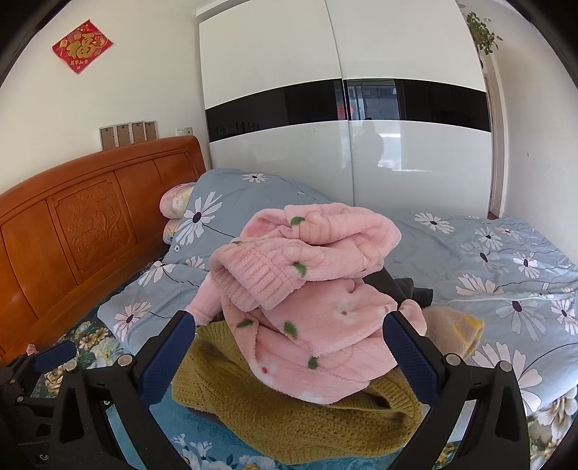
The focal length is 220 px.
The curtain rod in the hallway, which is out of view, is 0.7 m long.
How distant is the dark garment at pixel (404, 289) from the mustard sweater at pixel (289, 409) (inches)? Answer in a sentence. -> Going straight from the mustard sweater at pixel (289, 409) to the dark garment at pixel (404, 289) covers 11.6 inches.
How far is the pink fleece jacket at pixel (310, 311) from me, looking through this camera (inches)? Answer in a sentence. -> The scene depth at the pink fleece jacket at pixel (310, 311) is 8.3 inches.
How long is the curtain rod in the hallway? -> 0.7 m
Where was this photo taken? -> In a bedroom, at a bed
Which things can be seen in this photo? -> A pile of clothes, floral bedding, a wooden headboard, a glossy white wardrobe and a red wall decoration are in view.
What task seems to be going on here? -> The gripper seems to be about to pick up or sort clothes.
